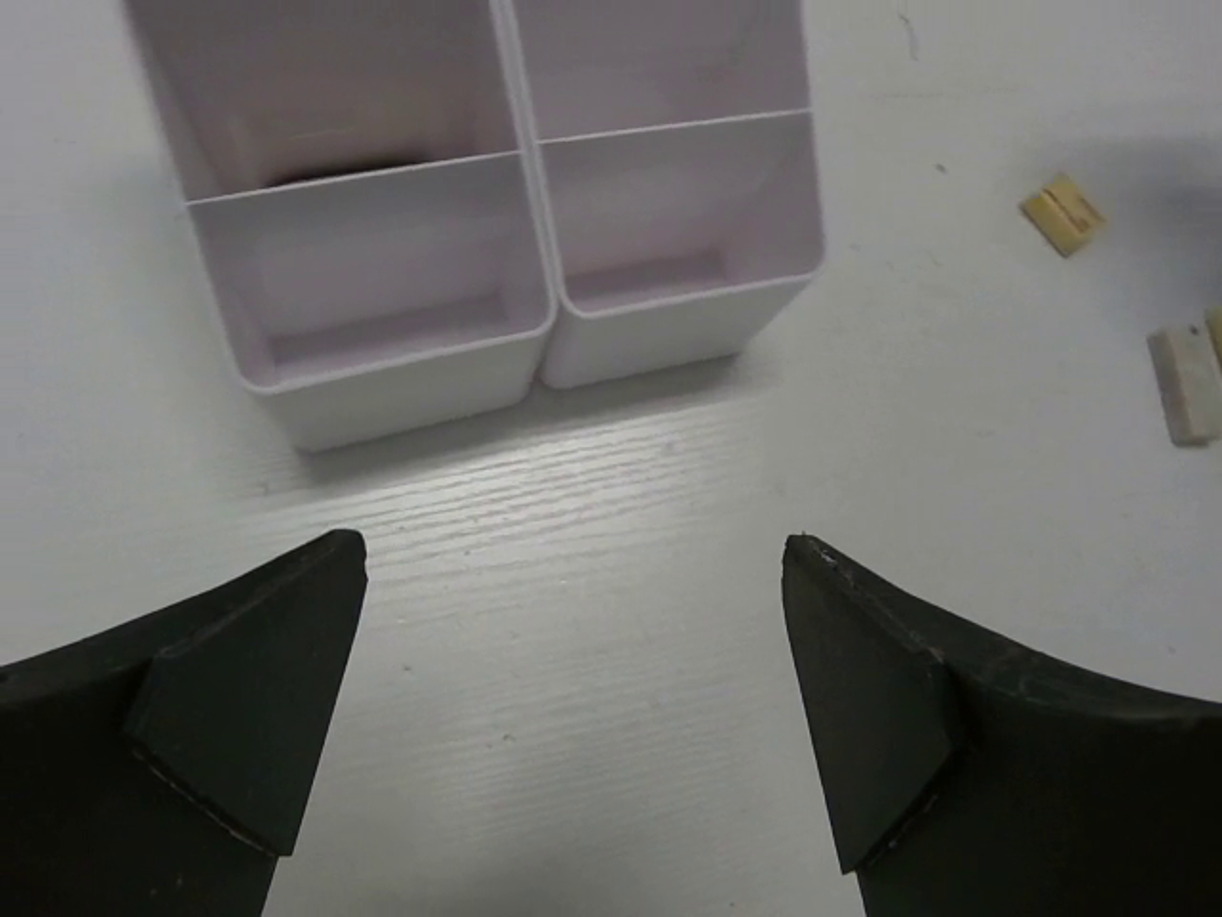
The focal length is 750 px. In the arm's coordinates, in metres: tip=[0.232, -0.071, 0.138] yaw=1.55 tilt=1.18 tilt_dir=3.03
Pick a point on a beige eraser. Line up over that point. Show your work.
Beige eraser: pixel (1188, 388)
Going straight down, the gripper lands at: (508, 609)
Gap right in the image ≈ 0.307 m
Gap up in the image ≈ 0.103 m
Image right, in the arm's axes = (cos(yaw), sin(yaw)) = (cos(1.55), sin(1.55)) = (0.021, 1.000)
Image up, in the arm's axes = (-sin(yaw), cos(yaw)) = (-1.000, 0.021)
Move = gap right × image right + gap up × image up = 0.307 × (0.021, 1.000) + 0.103 × (-1.000, 0.021) = (-0.097, 0.309) m
New position = tip + move = (0.232, -0.071) + (-0.097, 0.309) = (0.135, 0.238) m
Length of the move = √((-0.097)² + 0.309²) = 0.324 m
Lined up before the move (within 0.02 m)? 0.324 ≥ 0.02, so no
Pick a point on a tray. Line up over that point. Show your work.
Tray: pixel (535, 287)
Going straight down, the gripper lands at: (508, 609)
Gap right in the image ≈ -0.001 m
Gap up in the image ≈ 0.095 m
Image right, in the arm's axes = (cos(yaw), sin(yaw)) = (cos(1.55), sin(1.55)) = (0.021, 1.000)
Image up, in the arm's axes = (-sin(yaw), cos(yaw)) = (-1.000, 0.021)
Move = gap right × image right + gap up × image up = -0.001 × (0.021, 1.000) + 0.095 × (-1.000, 0.021) = (-0.095, 0.001) m
New position = tip + move = (0.232, -0.071) + (-0.095, 0.001) = (0.137, -0.070) m
Length of the move = √((-0.095)² + 0.001²) = 0.095 m
Lined up before the move (within 0.02 m)? 0.095 ≥ 0.02, so no
